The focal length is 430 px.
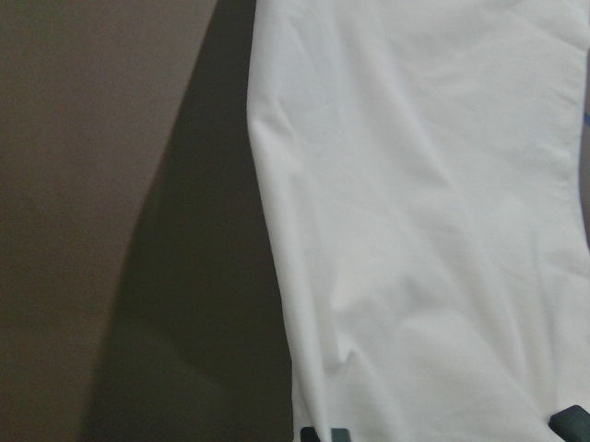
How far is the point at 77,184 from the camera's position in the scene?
0.259 metres

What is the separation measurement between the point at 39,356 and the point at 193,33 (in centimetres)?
22.6

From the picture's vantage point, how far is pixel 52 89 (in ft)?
0.843

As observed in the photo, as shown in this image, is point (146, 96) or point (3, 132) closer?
point (3, 132)

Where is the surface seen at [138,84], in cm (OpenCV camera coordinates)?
(-10.1, -9.0, 27.7)

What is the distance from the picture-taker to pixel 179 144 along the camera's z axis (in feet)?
0.936

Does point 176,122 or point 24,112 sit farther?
point 176,122

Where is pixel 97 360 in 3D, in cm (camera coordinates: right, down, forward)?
(-11.9, 8.2, 25.7)

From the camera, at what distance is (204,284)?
0.932 feet

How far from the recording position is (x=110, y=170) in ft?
0.876

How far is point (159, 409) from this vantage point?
0.271m

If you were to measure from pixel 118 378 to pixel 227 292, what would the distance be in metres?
0.084

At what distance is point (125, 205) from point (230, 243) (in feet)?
0.231

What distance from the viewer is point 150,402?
26.9 centimetres

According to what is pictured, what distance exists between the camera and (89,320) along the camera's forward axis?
0.257m

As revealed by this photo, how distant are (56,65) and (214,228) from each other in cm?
13.7

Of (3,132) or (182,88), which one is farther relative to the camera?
(182,88)

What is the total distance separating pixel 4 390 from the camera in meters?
0.237

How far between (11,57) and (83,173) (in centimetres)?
7.7

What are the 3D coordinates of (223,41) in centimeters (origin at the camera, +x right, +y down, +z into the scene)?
(-5.1, -12.8, 30.2)

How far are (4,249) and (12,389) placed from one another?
0.259ft
